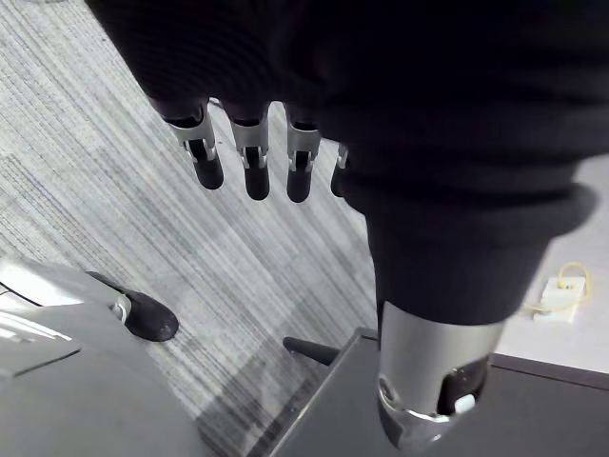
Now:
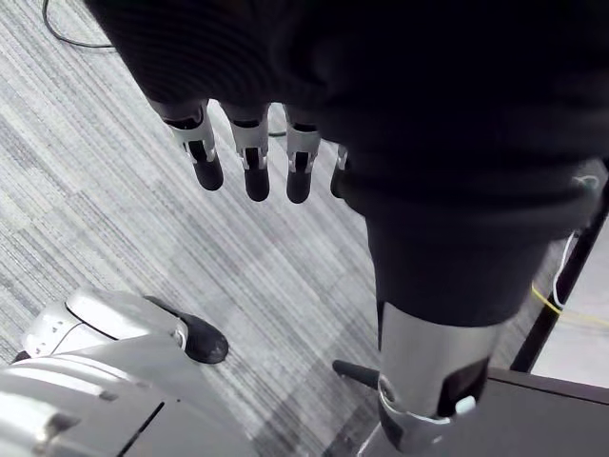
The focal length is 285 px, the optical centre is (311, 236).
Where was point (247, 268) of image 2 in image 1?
[200, 246]
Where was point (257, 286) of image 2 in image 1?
[209, 264]
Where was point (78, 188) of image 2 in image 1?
[8, 151]
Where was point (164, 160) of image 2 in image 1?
[108, 126]
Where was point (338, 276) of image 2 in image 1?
[291, 257]
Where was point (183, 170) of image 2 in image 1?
[129, 139]
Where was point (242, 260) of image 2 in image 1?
[194, 237]
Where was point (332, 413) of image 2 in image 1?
[280, 386]
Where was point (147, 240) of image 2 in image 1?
[88, 212]
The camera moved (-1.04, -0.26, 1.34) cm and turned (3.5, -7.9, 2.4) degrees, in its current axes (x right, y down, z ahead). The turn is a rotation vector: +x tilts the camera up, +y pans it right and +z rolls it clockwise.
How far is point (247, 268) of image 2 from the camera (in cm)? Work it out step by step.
Match in image 1: (200, 246)
Lens distortion: small
Corrected for the turn = (200, 246) rotated by (-3.5, 7.9, -2.4) degrees = (244, 266)
Shift in x = 244 - 247 = -3 px, too small to triangulate
Depth ≈ 58.4 cm
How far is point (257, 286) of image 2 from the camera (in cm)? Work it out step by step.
Match in image 1: (209, 264)
Lens distortion: small
Corrected for the turn = (209, 264) rotated by (-3.5, 7.9, -2.4) degrees = (252, 284)
Shift in x = 252 - 257 = -5 px, too small to triangulate
Depth ≈ 58.6 cm
